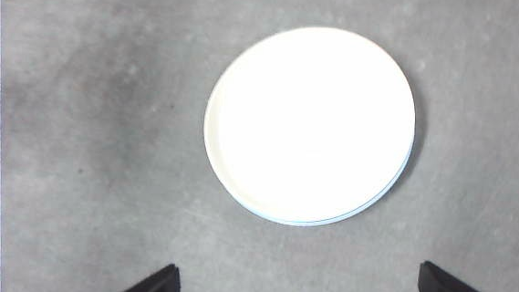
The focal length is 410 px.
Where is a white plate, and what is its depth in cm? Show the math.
Position in the image: (311, 115)
Endpoints: (204, 126), (413, 126)
Size in the image = 413 - 204 = 209 px
Real size ≈ 20.9 cm
Distance from the camera = focal length · real size / size in the image = 410 · 20.9 / 209 = 41.0 cm
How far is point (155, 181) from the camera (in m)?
0.434
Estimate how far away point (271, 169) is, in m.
0.415
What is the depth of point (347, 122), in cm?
42.1
